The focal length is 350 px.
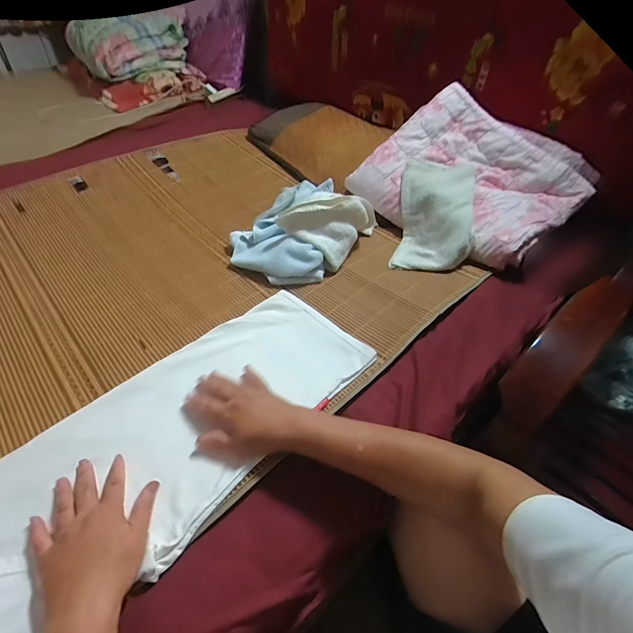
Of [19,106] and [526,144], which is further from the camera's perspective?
[19,106]

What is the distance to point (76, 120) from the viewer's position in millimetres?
1319

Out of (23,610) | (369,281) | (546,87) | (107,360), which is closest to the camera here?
(23,610)

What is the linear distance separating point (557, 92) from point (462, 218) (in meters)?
0.382

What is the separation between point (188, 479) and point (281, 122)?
1.126m

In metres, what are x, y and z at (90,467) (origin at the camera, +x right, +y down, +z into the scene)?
(-0.283, 0.189, 0.444)

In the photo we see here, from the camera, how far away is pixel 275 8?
4.036 feet

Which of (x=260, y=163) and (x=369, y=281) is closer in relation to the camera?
(x=369, y=281)

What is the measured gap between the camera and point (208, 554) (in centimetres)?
38.7

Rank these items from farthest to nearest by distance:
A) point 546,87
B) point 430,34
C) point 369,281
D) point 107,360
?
point 430,34 > point 546,87 > point 369,281 > point 107,360

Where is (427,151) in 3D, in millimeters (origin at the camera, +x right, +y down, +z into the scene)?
(272, -403, 864)

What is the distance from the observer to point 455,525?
1.235 feet

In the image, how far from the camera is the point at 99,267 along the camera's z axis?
2.452 feet

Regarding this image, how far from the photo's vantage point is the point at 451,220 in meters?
0.756

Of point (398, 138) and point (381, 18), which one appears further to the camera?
point (381, 18)

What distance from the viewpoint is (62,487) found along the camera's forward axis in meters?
0.425

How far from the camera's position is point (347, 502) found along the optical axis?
18.80 inches

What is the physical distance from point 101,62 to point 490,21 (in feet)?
4.502

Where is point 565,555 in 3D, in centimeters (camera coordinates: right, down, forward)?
(18.6, 17.9, 26.5)

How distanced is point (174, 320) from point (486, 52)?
939 millimetres

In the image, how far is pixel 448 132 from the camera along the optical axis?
87.3cm

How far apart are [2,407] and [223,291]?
379 millimetres

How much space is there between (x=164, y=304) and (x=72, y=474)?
0.328 m
